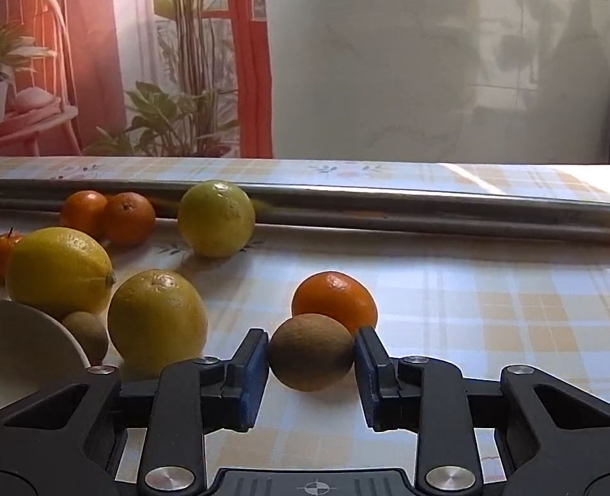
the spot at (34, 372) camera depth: 195 millimeters
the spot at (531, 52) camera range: 1190 millimeters
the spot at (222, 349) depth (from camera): 227 millimeters
